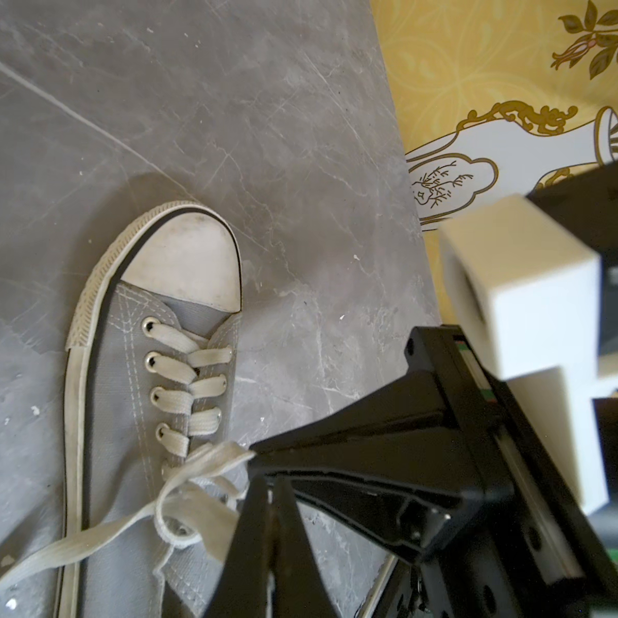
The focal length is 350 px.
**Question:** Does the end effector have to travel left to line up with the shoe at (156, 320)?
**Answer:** Yes.

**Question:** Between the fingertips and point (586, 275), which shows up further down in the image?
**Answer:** In the image, the fingertips appear further down.

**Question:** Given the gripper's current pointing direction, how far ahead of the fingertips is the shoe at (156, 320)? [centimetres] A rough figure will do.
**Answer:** 8 cm along the approach axis.

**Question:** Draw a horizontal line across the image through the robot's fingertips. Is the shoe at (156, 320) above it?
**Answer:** Yes.

